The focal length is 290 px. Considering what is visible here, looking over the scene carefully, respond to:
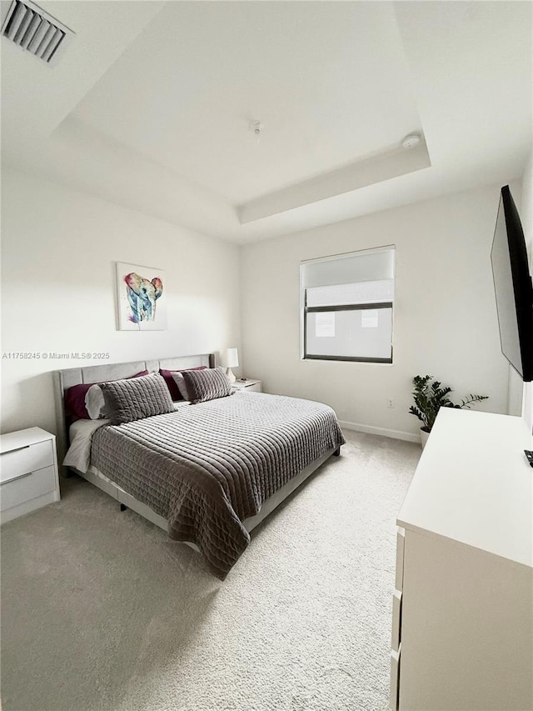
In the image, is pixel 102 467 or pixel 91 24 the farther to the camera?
pixel 102 467

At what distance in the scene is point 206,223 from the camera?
3584 mm

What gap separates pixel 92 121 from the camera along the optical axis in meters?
2.10

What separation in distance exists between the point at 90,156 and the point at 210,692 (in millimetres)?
3272

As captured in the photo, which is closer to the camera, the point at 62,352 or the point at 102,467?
the point at 102,467

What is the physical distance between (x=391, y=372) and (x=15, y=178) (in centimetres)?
396

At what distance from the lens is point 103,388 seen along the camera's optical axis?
2469mm

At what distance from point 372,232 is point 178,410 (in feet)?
9.46

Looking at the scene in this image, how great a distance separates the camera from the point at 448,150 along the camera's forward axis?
6.98ft

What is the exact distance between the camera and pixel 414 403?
10.6 ft

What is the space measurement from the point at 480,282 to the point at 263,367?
9.22ft

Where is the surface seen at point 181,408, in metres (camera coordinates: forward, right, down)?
(2.86, -0.83, 0.52)

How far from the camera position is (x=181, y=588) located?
4.96 feet

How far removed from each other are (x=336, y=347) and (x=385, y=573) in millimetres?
2627

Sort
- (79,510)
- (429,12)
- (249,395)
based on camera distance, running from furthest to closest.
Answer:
(249,395)
(79,510)
(429,12)

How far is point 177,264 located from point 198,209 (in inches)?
28.1

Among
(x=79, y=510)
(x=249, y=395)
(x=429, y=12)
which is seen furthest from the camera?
(x=249, y=395)

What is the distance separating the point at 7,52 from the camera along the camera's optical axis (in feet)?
4.49

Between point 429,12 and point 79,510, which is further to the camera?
point 79,510

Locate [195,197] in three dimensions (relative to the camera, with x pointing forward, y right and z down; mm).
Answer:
(3008, -736, -1626)

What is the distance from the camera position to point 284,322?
13.6 ft

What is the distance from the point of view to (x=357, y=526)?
6.46 feet

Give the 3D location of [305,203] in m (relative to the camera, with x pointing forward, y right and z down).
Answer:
(3.02, 0.40, -1.57)
